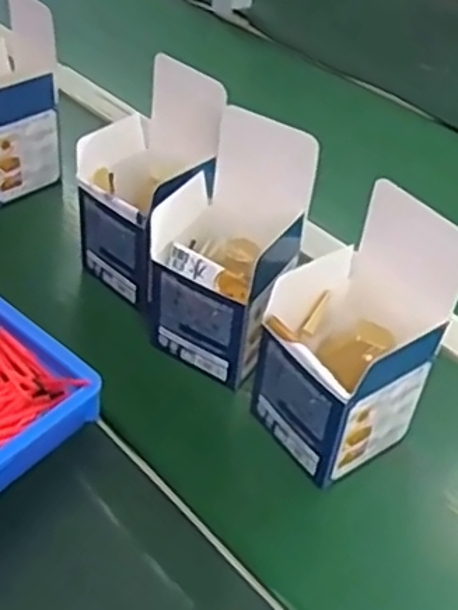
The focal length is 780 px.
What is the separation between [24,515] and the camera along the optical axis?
1.673 ft

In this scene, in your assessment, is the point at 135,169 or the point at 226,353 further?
the point at 135,169

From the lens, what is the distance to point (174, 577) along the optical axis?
0.496 m

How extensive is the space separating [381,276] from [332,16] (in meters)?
0.684

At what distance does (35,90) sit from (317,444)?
0.408 metres

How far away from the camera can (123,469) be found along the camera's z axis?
0.528 m

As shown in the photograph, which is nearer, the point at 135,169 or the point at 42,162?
the point at 135,169

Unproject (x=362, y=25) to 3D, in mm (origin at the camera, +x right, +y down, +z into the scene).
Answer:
(188, -394, 1083)

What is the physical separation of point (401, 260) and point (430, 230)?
31mm

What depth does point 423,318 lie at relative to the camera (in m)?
0.501

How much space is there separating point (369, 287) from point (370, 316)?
0.065 ft

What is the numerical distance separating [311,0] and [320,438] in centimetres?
76.6

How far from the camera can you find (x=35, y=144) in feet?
2.398

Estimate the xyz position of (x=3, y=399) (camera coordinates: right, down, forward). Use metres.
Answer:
(-0.154, 0.064, 0.528)

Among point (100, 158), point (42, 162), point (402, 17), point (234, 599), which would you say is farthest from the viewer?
point (402, 17)

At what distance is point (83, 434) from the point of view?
1.803 ft

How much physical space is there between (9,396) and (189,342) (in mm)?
144

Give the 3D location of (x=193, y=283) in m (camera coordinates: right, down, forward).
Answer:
(-0.026, -0.016, 0.568)

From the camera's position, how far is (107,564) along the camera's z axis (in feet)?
1.646

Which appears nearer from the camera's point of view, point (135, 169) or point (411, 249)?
point (411, 249)

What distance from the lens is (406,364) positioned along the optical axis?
503 millimetres

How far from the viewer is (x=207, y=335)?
0.579m

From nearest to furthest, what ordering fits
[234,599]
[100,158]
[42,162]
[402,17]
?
[234,599] → [100,158] → [42,162] → [402,17]
